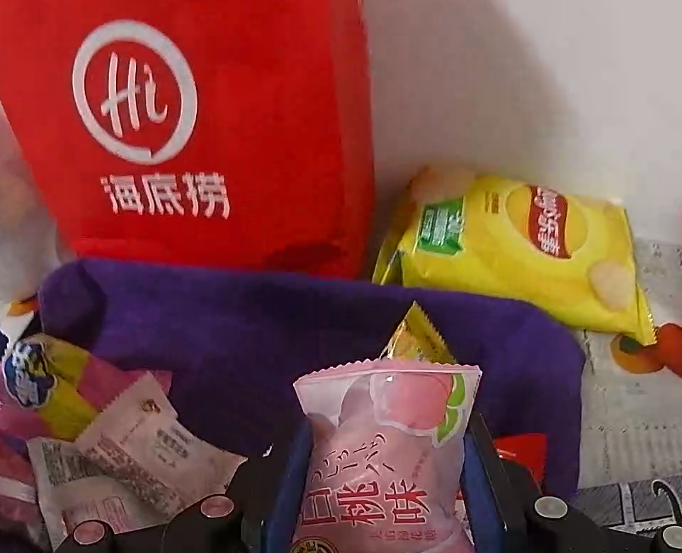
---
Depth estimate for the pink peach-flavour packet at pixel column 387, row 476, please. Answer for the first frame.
The distance between the lens and the pink peach-flavour packet at pixel column 387, row 476 is 92 millimetres.
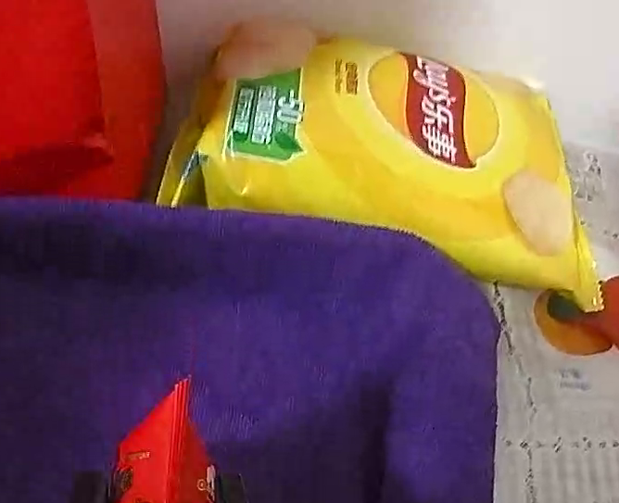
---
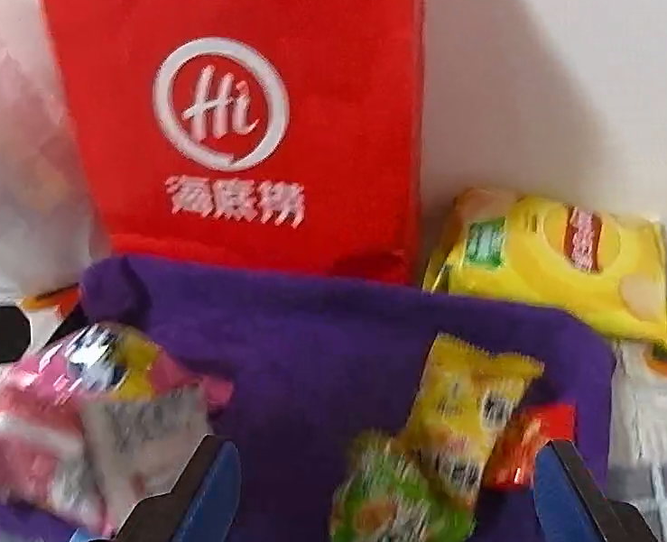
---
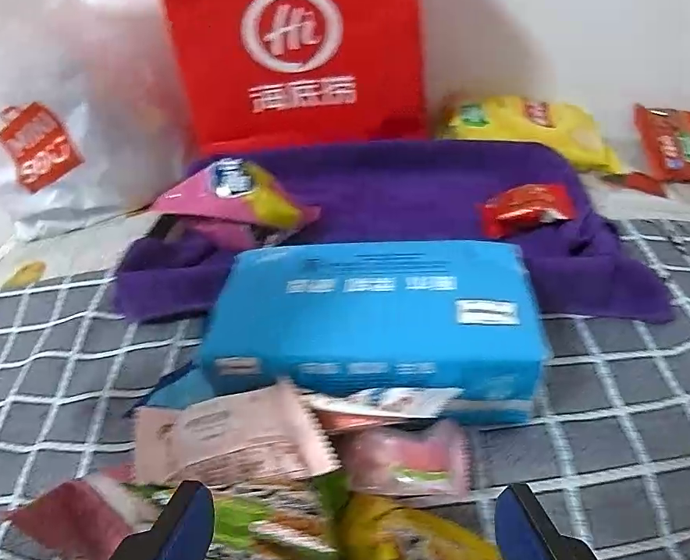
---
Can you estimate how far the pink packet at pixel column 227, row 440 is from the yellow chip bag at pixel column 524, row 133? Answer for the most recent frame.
The pink packet at pixel column 227, row 440 lies at a distance from the yellow chip bag at pixel column 524, row 133 of about 407 millimetres.
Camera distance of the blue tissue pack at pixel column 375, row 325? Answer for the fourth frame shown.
The depth of the blue tissue pack at pixel column 375, row 325 is 209 millimetres.
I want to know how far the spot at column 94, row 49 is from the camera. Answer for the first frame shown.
The spot at column 94, row 49 sits 176 millimetres from the camera.
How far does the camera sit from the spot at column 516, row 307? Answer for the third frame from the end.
The estimated depth of the spot at column 516, row 307 from the camera is 234 millimetres.
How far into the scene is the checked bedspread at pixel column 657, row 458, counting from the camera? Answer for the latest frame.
The distance from the camera to the checked bedspread at pixel column 657, row 458 comes out to 191 millimetres.
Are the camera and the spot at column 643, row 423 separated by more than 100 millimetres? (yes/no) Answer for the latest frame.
yes
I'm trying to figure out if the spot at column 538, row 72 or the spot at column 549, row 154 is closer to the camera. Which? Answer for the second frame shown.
When the spot at column 538, row 72 and the spot at column 549, row 154 are compared by distance to the camera, the closer is the spot at column 549, row 154.
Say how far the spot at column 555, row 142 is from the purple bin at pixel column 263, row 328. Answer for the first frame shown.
The distance from the spot at column 555, row 142 to the purple bin at pixel column 263, row 328 is 243 millimetres.
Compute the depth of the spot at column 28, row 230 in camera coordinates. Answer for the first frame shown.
From where the picture was taken, the spot at column 28, row 230 is about 288 millimetres away.
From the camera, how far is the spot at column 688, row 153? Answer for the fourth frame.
The image puts the spot at column 688, row 153 at a depth of 424 millimetres.
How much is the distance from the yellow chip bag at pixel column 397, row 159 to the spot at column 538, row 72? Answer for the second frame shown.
The distance separating the yellow chip bag at pixel column 397, row 159 and the spot at column 538, row 72 is roughly 132 millimetres.
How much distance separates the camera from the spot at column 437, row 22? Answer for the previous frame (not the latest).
The estimated depth of the spot at column 437, row 22 from the camera is 355 millimetres.
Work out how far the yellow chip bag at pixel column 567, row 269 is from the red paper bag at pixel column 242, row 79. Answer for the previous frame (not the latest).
The estimated distance from the red paper bag at pixel column 242, row 79 to the yellow chip bag at pixel column 567, row 269 is 242 millimetres.
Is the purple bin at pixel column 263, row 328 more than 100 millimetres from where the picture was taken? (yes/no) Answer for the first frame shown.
yes
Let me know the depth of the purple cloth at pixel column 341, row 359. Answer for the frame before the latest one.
Looking through the camera, the purple cloth at pixel column 341, row 359 is about 350 millimetres away.
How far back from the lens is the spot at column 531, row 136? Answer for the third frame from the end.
The range from the camera to the spot at column 531, row 136 is 246 millimetres.
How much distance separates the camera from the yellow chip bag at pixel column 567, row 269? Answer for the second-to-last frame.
The camera sees the yellow chip bag at pixel column 567, row 269 at a depth of 356 millimetres.
